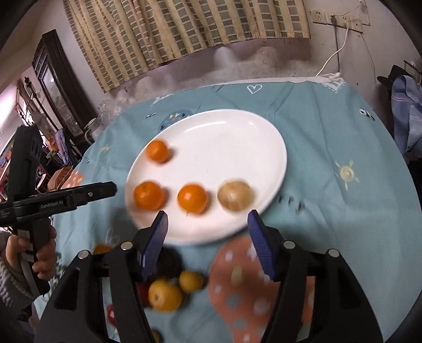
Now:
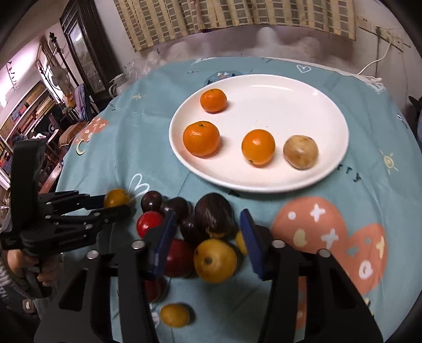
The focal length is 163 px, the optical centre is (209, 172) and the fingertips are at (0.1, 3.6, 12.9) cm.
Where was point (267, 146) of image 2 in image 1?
[199, 197]
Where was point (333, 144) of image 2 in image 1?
[270, 178]
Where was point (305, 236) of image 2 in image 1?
[241, 274]
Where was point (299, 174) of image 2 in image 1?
[233, 217]
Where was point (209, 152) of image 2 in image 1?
[157, 207]
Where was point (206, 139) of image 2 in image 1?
[150, 198]
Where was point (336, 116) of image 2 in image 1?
[274, 144]
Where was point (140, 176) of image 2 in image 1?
[113, 229]
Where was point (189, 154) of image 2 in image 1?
[141, 211]
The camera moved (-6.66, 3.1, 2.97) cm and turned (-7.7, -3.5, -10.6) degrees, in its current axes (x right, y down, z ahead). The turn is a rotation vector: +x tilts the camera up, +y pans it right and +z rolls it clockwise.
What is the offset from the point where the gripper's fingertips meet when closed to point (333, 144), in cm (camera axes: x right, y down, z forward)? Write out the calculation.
Same point in image 1: (270, 178)
Lens distortion: too large to triangulate
Estimated depth ≈ 15.2 cm
Right of the camera ≈ 15.1 cm
Down from the camera ≈ -3.4 cm
Offset = (right, down, depth) - fingertips = (15.1, -3.4, 15.2) - (0.1, 3.6, 12.9) = (15.0, -7.0, 2.3) cm
If I closed now, would that point be between the fingertips? no
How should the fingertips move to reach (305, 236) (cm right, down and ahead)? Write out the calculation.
Same point in image 1: (241, 274)
Lens distortion: too large to triangulate
Estimated depth ≈ 12.7 cm
Right of the camera ≈ 9.2 cm
Down from the camera ≈ 6.1 cm
Offset = (right, down, depth) - fingertips = (9.2, 6.1, 12.7) - (0.1, 3.6, 12.9) = (9.1, 2.5, -0.2) cm
If I closed now, would that point be between the fingertips? no
